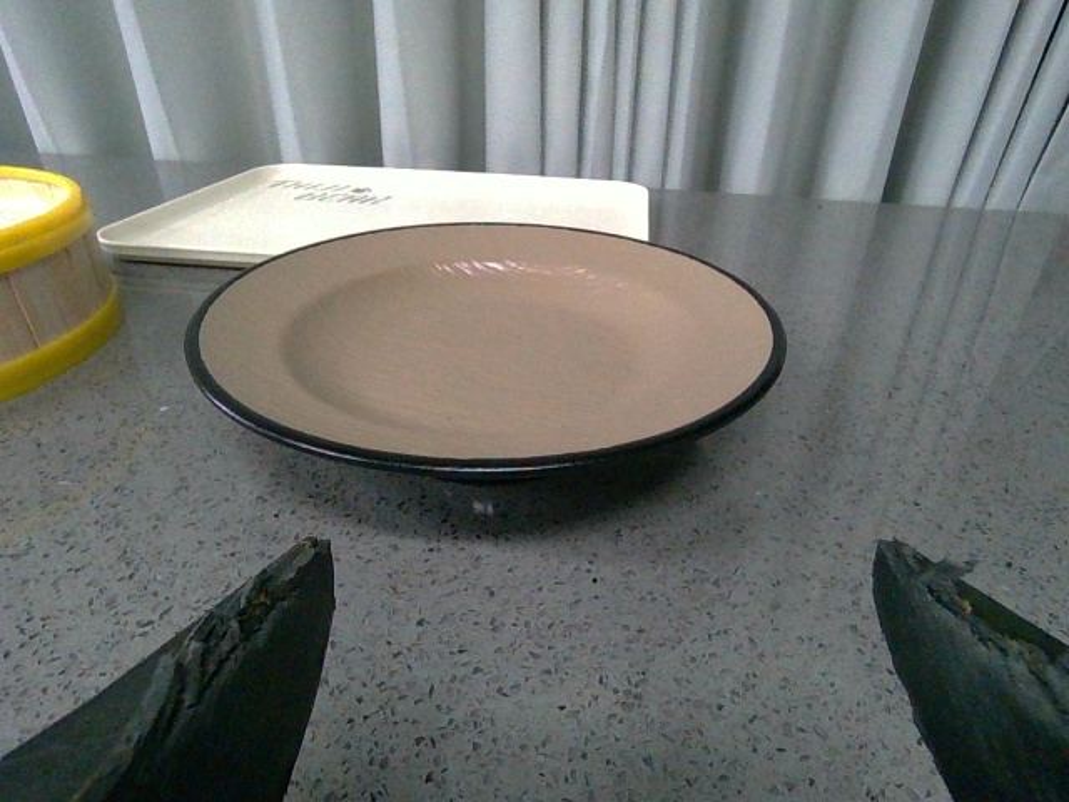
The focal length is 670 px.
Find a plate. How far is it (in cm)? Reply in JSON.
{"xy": [486, 335], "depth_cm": 30.5}
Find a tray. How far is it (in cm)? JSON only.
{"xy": [253, 219], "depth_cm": 54.0}
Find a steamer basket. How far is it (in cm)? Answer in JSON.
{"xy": [42, 276], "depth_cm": 29.1}
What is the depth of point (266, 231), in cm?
51.2
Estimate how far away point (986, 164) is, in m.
0.609
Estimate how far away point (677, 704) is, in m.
0.165
